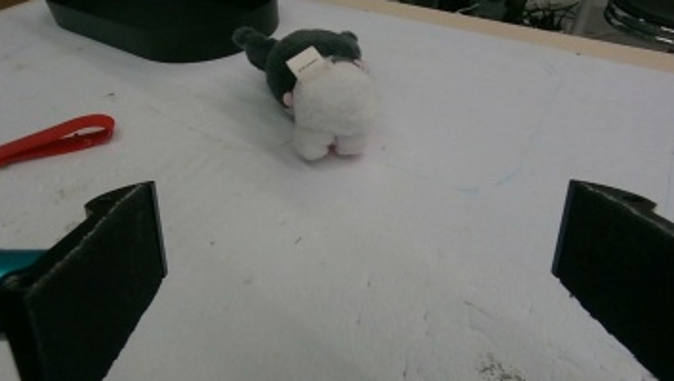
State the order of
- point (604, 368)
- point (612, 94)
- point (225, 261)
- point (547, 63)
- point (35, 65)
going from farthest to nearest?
point (35, 65)
point (547, 63)
point (612, 94)
point (225, 261)
point (604, 368)

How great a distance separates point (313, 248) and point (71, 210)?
144mm

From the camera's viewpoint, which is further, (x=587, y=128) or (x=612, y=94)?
(x=612, y=94)

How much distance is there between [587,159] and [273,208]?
0.185 m

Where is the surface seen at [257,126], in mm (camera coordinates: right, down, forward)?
(-55, -44, 283)

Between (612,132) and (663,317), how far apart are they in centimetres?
23.6

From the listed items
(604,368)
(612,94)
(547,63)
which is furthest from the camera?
(547,63)

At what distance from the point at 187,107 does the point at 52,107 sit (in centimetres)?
11.3

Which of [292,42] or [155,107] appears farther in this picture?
[155,107]

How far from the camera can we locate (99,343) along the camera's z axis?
6.6cm

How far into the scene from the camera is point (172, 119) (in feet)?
0.966

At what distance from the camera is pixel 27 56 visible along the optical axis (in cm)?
38.3

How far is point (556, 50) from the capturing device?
1.146 feet

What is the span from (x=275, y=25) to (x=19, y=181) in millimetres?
255

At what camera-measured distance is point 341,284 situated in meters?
0.192

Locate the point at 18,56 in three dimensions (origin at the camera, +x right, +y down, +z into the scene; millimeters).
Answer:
(-314, -132, 384)

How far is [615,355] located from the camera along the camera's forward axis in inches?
6.59

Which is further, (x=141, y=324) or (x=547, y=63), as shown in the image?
(x=547, y=63)

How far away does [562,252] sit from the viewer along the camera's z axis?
9.4 cm

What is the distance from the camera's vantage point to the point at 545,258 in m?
0.201

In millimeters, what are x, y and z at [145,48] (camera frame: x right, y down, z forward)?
(-171, -127, 357)

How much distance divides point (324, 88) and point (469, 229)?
0.345 feet

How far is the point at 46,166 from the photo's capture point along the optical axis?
25.9 centimetres
